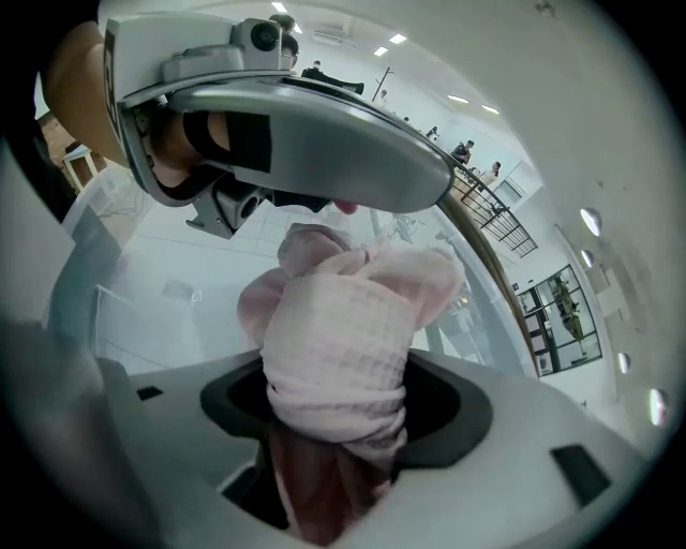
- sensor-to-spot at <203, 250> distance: 33.8 cm
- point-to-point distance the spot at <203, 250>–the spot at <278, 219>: 23.2 cm
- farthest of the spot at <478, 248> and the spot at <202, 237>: The spot at <202, 237>
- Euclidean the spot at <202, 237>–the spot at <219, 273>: 13.5 cm
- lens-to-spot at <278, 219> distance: 46.8 cm
